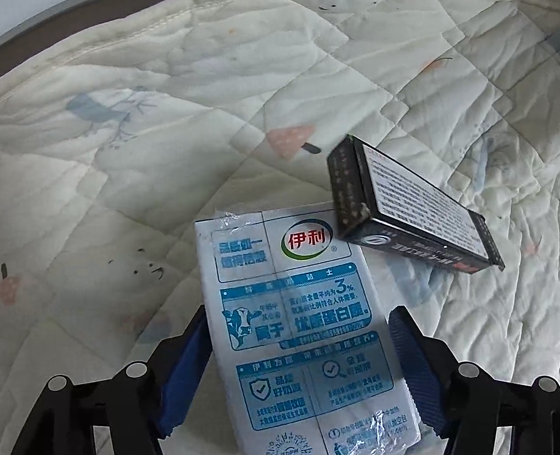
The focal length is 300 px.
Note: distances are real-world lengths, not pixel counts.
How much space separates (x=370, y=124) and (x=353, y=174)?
0.318 ft

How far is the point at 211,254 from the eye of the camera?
0.108m

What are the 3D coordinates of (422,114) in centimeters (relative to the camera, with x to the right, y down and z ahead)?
(9.8, -8.0, 18.1)

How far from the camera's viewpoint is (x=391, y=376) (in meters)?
0.091

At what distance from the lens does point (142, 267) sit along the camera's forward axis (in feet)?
0.479

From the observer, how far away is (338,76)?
16.6cm

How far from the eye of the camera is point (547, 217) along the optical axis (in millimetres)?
193

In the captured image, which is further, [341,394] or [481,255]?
[481,255]

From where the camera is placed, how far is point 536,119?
0.516 feet

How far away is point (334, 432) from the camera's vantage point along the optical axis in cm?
8.1

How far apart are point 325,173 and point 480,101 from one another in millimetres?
139

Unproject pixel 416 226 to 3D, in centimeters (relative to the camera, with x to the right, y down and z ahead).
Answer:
(5.3, 0.0, 10.8)

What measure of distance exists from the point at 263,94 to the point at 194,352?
0.140 metres

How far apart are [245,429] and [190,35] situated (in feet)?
0.513

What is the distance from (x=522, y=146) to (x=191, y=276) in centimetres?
25.5

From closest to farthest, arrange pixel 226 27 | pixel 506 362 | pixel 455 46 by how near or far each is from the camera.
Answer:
pixel 226 27, pixel 506 362, pixel 455 46

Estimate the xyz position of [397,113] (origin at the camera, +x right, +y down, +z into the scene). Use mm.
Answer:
(79, -79, 182)

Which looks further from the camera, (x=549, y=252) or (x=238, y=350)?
(x=549, y=252)

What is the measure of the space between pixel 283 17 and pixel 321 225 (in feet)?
0.345

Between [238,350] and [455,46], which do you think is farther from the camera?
[455,46]

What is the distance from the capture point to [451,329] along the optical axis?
0.144 m

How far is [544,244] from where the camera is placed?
0.180 meters

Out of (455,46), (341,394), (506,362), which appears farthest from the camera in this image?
(455,46)
